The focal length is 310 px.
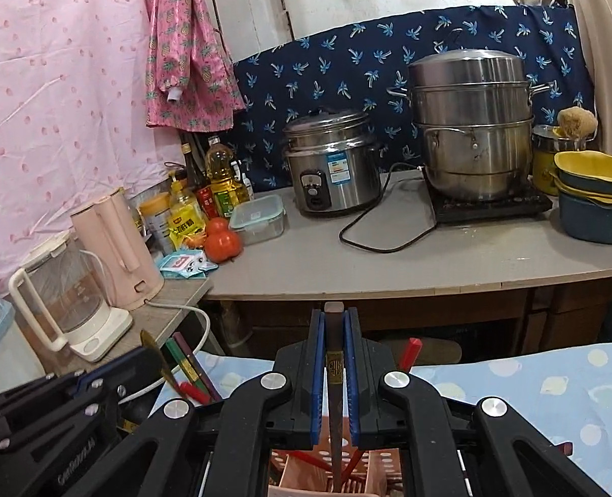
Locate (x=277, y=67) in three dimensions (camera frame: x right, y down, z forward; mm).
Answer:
(-106, -600, 922)

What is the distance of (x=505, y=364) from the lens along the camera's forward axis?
333mm

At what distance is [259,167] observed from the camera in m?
1.181

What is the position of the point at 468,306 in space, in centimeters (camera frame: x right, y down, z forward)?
(34.1, 12.6, 59.5)

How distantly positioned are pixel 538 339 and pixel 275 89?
1.103 meters

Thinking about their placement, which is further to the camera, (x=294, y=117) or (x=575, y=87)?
(x=294, y=117)

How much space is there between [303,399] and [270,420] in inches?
0.43

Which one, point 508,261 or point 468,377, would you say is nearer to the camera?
point 468,377

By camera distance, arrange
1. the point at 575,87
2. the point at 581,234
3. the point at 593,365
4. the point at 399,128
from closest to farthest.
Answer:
the point at 593,365 → the point at 581,234 → the point at 575,87 → the point at 399,128

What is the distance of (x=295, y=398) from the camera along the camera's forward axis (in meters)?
0.076

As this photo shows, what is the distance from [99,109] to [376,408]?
104.9 cm

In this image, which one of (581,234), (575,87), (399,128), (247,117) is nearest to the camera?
(581,234)

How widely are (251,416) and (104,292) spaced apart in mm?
662

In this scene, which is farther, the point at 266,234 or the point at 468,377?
the point at 266,234

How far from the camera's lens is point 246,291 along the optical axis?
0.622 m

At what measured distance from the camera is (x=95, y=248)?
53.6cm

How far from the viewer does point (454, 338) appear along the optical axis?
91.5cm

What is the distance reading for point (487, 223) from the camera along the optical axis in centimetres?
60.4

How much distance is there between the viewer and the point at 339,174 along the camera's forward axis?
75.7cm

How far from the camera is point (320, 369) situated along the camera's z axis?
0.290ft

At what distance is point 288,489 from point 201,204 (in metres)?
0.909

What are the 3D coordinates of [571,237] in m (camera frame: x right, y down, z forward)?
(0.532, -0.020, 0.468)

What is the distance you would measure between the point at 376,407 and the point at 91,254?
649 mm
